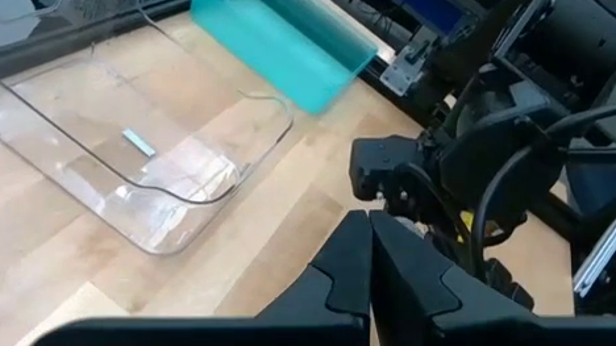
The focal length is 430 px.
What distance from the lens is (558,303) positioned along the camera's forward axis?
2.024 ft

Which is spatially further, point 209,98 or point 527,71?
point 209,98

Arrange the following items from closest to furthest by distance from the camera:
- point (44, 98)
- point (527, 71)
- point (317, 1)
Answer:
point (527, 71) → point (44, 98) → point (317, 1)

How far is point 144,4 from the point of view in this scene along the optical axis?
21.81 inches

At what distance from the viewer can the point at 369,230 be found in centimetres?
9.1

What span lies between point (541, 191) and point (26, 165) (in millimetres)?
408

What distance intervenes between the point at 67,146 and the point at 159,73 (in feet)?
0.52

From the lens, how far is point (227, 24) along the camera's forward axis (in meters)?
0.59

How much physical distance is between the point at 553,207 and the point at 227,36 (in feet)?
2.08

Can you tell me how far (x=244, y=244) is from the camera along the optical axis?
0.43 meters

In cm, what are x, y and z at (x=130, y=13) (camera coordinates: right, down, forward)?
(-22.3, -20.1, 53.8)

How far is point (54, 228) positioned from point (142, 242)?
2.76 inches

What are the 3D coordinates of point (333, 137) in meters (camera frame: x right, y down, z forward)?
(0.037, -0.051, 0.608)

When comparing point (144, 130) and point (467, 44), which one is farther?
point (467, 44)

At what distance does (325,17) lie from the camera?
70.9 centimetres

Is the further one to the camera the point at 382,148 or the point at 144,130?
the point at 144,130

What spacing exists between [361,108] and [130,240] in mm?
423

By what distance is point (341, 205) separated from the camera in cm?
53.1

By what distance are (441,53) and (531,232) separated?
0.33 m

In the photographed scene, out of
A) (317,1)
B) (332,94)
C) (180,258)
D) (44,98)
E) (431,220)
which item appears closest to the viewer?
(431,220)

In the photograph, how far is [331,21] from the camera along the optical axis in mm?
709

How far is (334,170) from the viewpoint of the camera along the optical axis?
1.854 feet

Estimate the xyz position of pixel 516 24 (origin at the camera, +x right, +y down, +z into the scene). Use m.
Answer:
(0.144, -0.103, 0.285)
